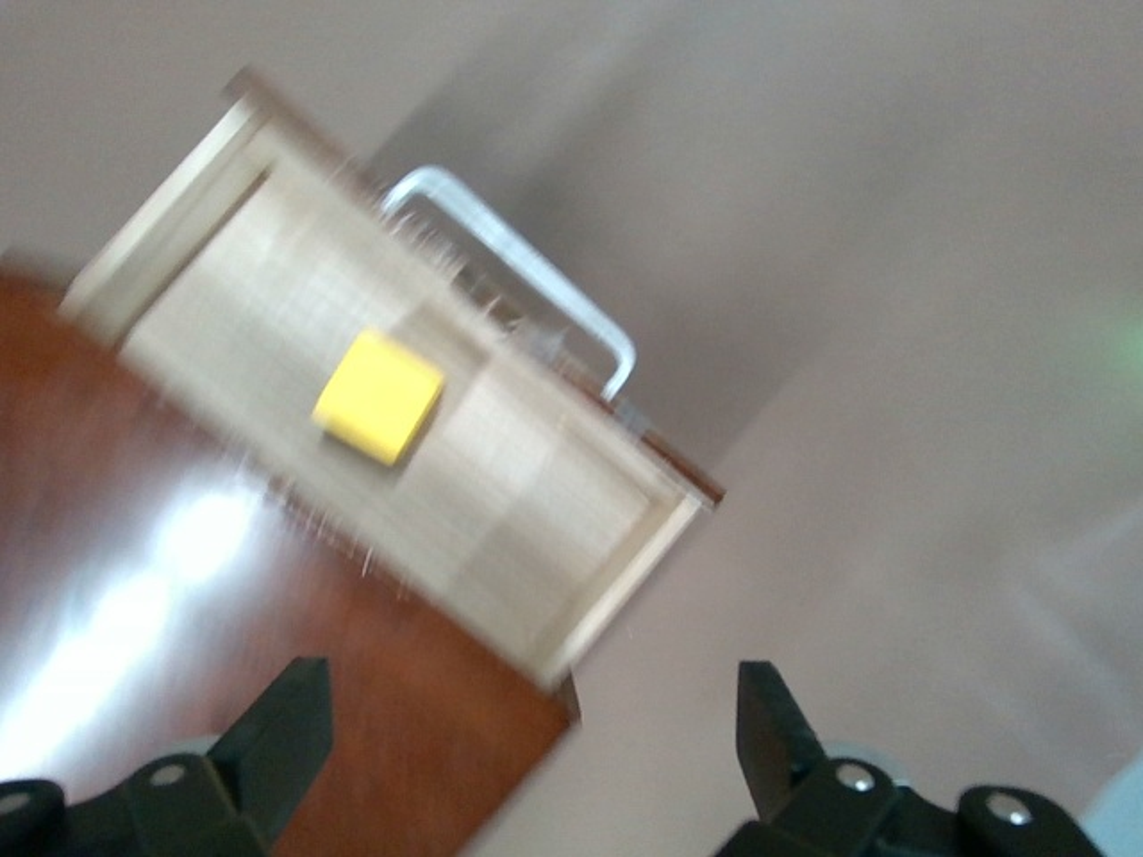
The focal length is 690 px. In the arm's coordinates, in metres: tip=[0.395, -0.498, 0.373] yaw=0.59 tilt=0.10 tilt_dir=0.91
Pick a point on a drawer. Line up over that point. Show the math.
Drawer: at (538, 518)
Spot straight below the gripper: (518, 512)
Offset right in the picture ≈ 0.012 m
Offset up in the picture ≈ -0.003 m
Picture right, in the arm's axes = (cos(yaw), sin(yaw)) = (cos(0.59), sin(0.59)) = (0.831, 0.556)
Picture up, in the arm's axes = (-sin(yaw), cos(yaw)) = (-0.556, 0.831)
Move = offset right · picture right + offset up · picture up = 0.012 · (0.831, 0.556) + (-0.003) · (-0.556, 0.831) = (0.012, 0.004) m
Goal = tip + move = (0.395, -0.498) + (0.012, 0.004) = (0.407, -0.494) m
Length of the move = √(0.012² + 0.004²) = 0.013 m
Lined up already (within 0.02 m)? 0.013 < 0.02, so yes
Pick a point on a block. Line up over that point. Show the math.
Block: at (379, 399)
Spot straight below the gripper: (518, 512)
Offset right in the picture ≈ -0.073 m
Offset up in the picture ≈ 0.073 m
Picture right, in the arm's axes = (cos(yaw), sin(yaw)) = (cos(0.59), sin(0.59)) = (0.831, 0.556)
Picture up, in the arm's axes = (-sin(yaw), cos(yaw)) = (-0.556, 0.831)
Move = offset right · picture right + offset up · picture up = -0.073 · (0.831, 0.556) + 0.073 · (-0.556, 0.831) = (-0.101, 0.020) m
Goal = tip + move = (0.395, -0.498) + (-0.101, 0.020) = (0.294, -0.478) m
Length of the move = √((-0.101)² + 0.020²) = 0.103 m
Lined up already (within 0.02 m)? 0.103 ≥ 0.02, so no
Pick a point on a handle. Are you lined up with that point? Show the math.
Handle: at (538, 272)
Spot straight below the gripper: (518, 512)
Offset right in the picture ≈ 0.021 m
Offset up in the picture ≈ 0.169 m
Picture right, in the arm's axes = (cos(yaw), sin(yaw)) = (cos(0.59), sin(0.59)) = (0.831, 0.556)
Picture up, in the arm's axes = (-sin(yaw), cos(yaw)) = (-0.556, 0.831)
Move = offset right · picture right + offset up · picture up = 0.021 · (0.831, 0.556) + 0.169 · (-0.556, 0.831) = (-0.077, 0.152) m
Goal = tip + move = (0.395, -0.498) + (-0.077, 0.152) = (0.318, -0.346) m
Length of the move = √((-0.077)² + 0.152²) = 0.170 m
Lined up (within 0.02 m)? 0.170 ≥ 0.02, so no
